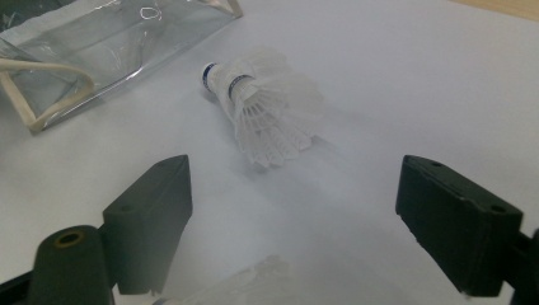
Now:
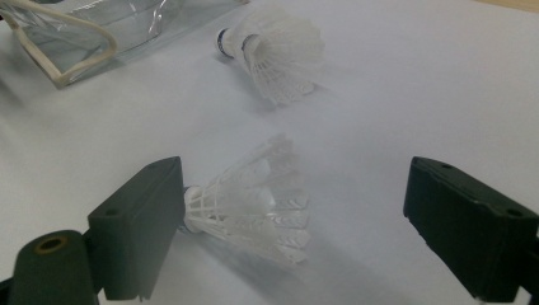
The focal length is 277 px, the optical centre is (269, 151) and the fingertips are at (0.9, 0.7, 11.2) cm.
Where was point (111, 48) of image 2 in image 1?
[87, 86]
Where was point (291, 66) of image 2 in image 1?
[286, 113]
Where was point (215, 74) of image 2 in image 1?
[202, 116]
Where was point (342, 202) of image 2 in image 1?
out of view
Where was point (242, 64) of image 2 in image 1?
[227, 112]
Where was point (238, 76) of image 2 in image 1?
[226, 122]
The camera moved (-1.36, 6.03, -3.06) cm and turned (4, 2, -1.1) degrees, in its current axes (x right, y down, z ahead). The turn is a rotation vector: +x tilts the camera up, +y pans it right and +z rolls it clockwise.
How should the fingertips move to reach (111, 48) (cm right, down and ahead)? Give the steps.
Same point in image 1: (87, 86)
Lens distortion: small
Corrected for the turn = (87, 86) rotated by (-4, -2, 1.1) degrees = (77, 101)
Parallax in y = 101 - 48 = 53 px
Pixels from centre = 101 - 151 = -50 px
Depth = (focal length × move down - pixels from centre × move ahead) / parallax = (277 × 6.03 - (-50) × (-3.06)) / 53 = (1670.31 - 153) / 53 = 1517.31 / 53 = 28.6 cm
Right of the camera ≈ -16.4 cm
Down from the camera ≈ -10.8 cm
From the fingertips = (right, down, depth) - fingertips = (-16.4, -10.8, 28.6) - (0.9, 0.7, 11.2) = (-17.3, -11.5, 17.4) cm
Would closing now pinch that exact spot? no
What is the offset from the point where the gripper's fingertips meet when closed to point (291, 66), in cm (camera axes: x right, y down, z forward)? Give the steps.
Same point in image 1: (286, 113)
Lens distortion: small
Corrected for the turn = (286, 113) rotated by (-4, -2, 1.1) degrees = (277, 133)
Parallax in y = 133 - 66 = 67 px
Pixels from centre = 133 - 151 = -18 px
Depth = (focal length × move down - pixels from centre × move ahead) / parallax = (277 × 6.03 - (-18) × (-3.06)) / 67 = (1670.31 - 55.08) / 67 = 1615.23 / 67 = 24.1 cm
Right of the camera = (x - centre x) × depth / focal length = (291 - 269) × 24.1 / 277 = 1.9 cm
Down from the camera = (y - centre y) × depth / focal length = (66 - 151) × 24.1 / 277 = -7.4 cm
From the fingertips = (right, down, depth) - fingertips = (1.9, -7.4, 24.1) - (0.9, 0.7, 11.2) = (1.0, -8.1, 12.9) cm
Would closing now pinch that exact spot? no
